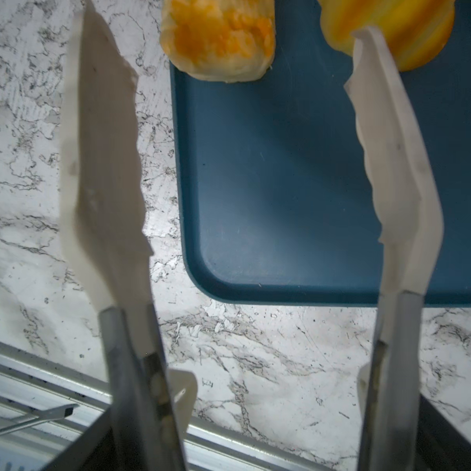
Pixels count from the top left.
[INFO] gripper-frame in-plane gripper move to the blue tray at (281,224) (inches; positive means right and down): [0.3, -0.1]
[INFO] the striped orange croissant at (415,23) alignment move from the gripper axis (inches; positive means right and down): [2.8, -4.4]
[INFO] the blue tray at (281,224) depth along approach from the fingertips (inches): 4.3
